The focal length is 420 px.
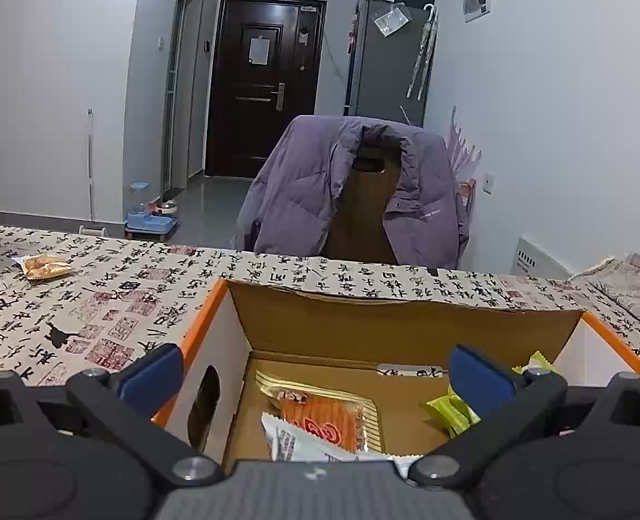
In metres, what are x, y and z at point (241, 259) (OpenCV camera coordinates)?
(-0.103, 0.000, 0.541)

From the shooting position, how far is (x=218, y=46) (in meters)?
4.091

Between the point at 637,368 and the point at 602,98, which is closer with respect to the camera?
the point at 637,368

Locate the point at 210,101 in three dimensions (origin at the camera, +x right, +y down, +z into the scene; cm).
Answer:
(-122.3, -175.5, 430.8)

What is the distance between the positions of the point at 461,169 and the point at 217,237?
1622mm

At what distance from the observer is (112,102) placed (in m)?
2.259

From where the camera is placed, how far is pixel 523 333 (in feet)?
1.102

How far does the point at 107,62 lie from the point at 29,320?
8.110 ft

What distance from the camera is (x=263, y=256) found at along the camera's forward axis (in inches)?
22.07

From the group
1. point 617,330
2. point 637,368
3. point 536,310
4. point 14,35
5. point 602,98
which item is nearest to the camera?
point 637,368

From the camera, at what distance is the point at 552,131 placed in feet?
4.131

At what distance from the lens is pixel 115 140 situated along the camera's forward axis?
2349 millimetres

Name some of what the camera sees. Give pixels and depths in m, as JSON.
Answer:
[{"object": "white packet", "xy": [299, 445], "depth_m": 0.204}, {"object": "purple jacket", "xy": [297, 184], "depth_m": 1.068}, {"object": "orange packet", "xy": [326, 423], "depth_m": 0.253}]

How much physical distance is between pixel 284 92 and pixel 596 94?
3.822 metres

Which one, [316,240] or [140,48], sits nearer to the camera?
[316,240]

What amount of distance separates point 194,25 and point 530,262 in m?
3.608

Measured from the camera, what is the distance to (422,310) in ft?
1.075

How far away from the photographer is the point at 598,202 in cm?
101.3
